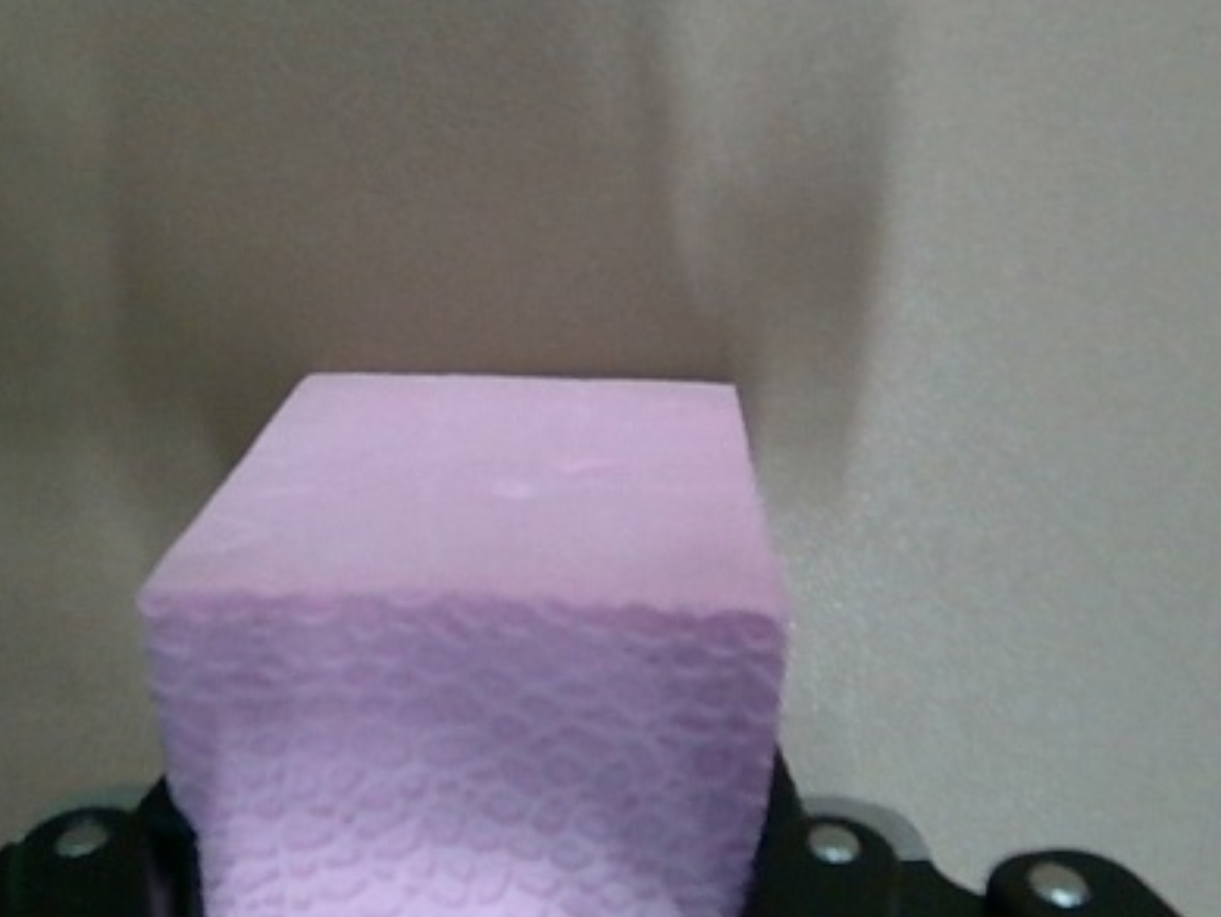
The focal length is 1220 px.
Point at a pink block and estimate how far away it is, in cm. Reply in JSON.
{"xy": [474, 624], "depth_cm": 10.8}
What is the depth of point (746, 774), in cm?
11.2
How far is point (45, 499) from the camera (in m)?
0.175
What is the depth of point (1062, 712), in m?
0.183
